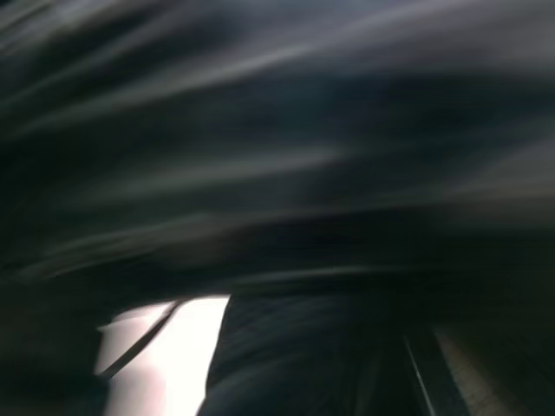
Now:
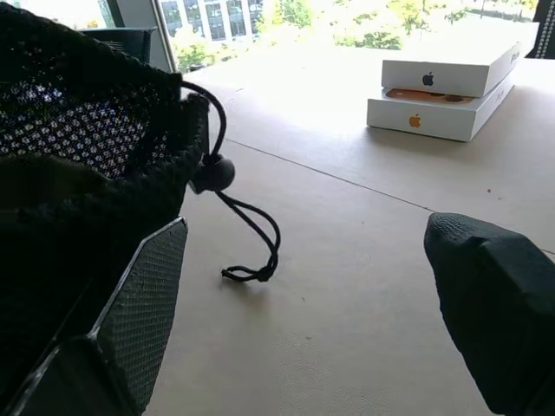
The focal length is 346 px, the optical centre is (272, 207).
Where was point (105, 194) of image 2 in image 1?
moved
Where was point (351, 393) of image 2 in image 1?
out of view
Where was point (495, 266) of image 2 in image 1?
on the gripper
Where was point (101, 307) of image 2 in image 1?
on the gripper
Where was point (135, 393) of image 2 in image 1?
on the gripper
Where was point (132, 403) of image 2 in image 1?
on the gripper
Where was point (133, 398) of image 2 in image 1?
on the gripper
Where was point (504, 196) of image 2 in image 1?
out of view
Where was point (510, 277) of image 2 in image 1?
on the gripper
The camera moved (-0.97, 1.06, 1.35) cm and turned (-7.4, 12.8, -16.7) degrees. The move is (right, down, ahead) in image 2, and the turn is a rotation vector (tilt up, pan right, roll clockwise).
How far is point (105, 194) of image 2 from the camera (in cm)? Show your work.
Same point in image 1: it moved, so can't triangulate
Depth by eye ≈ 6.1 cm
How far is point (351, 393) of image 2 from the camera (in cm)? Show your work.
Same point in image 1: out of view, so can't triangulate
Depth by eye ≈ 12.8 cm
